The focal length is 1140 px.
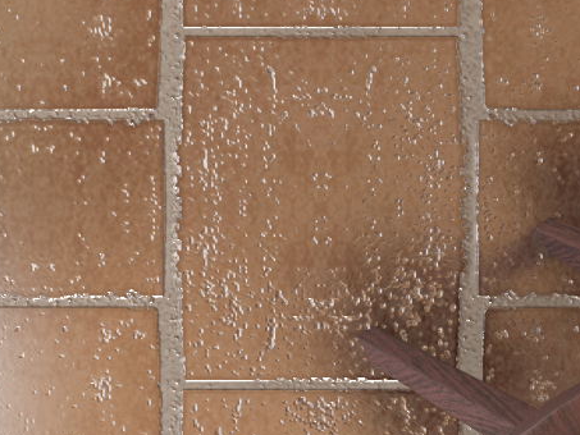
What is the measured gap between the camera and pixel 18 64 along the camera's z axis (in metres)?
1.65

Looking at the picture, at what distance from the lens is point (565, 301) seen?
169 centimetres

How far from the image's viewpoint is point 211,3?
167 centimetres

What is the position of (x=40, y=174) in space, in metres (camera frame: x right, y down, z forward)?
(-0.37, -0.06, 1.65)

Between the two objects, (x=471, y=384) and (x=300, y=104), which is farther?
(x=300, y=104)

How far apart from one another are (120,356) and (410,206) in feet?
1.57

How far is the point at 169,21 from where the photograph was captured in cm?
167

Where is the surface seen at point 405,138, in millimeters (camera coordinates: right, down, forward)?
(168, -115, 1685)

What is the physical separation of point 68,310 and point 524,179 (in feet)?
2.28

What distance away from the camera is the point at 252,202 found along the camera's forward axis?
1.67 metres

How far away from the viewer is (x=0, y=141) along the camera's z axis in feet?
5.41

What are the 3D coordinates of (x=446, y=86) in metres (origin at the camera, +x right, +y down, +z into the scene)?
(0.23, -0.19, 1.69)

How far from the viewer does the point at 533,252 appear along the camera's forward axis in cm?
169

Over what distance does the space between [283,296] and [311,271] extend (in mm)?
55

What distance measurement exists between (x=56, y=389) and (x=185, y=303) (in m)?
0.23

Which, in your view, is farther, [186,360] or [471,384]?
[186,360]

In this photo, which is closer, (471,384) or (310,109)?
(471,384)

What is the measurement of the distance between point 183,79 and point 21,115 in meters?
0.24

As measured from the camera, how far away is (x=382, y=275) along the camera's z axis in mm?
1675

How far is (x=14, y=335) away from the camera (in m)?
1.64

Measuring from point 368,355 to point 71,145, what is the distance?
1.75 feet
